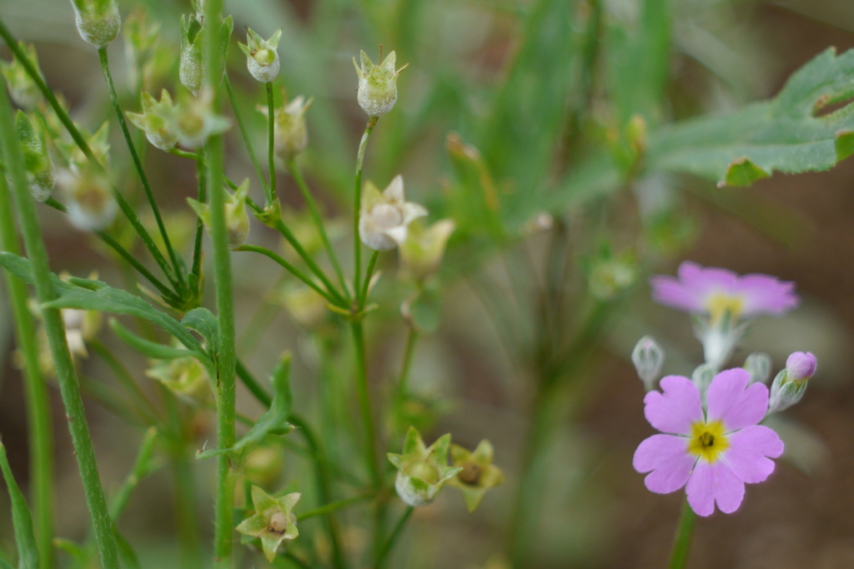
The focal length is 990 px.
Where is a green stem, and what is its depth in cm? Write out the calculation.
Pixel: (139, 164)
Edges: (98, 49), (182, 286)
Apparent size = sqrt((182 - 98)**2 + (286 - 49)**2) = 251 px
Physical size ~ 2.2 cm
Distance = focal length * physical size / apparent size = 990 * 2.2 / 251 = 8.7 cm
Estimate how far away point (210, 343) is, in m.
0.081
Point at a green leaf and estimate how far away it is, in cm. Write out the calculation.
Pixel: (270, 416)
Edges: (209, 457), (291, 357)
Apparent size = sqrt((291 - 209)**2 + (457 - 357)**2) = 129 px
Physical size ~ 1.0 cm
Distance = focal length * physical size / apparent size = 990 * 1.0 / 129 = 7.7 cm
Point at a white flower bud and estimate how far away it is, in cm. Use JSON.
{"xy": [386, 216], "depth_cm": 8.8}
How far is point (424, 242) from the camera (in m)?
0.109
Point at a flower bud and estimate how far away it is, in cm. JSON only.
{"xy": [36, 158], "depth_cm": 7.9}
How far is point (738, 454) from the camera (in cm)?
8.7
